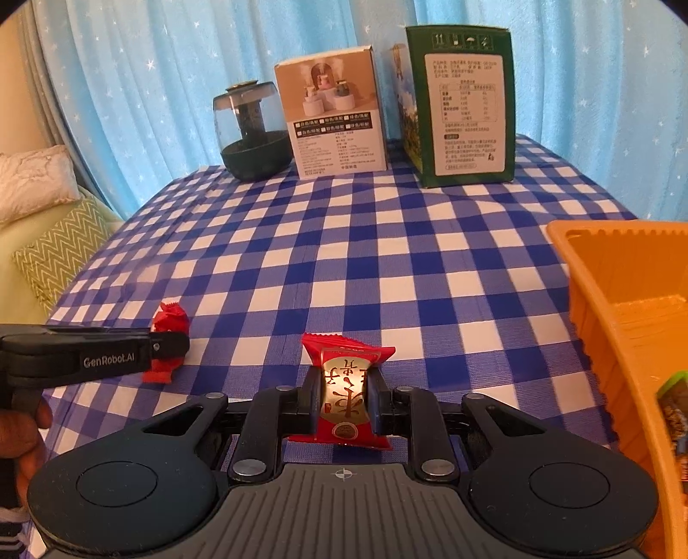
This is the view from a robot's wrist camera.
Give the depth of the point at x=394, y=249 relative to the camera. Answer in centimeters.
Approx. 29.2 cm
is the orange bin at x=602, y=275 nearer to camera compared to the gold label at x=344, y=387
No
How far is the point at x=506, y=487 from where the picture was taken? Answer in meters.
Approx. 0.047 m
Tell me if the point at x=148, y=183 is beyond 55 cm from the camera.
Yes
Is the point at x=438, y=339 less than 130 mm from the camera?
No
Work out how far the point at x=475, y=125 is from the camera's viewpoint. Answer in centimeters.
Approx. 31.5 cm
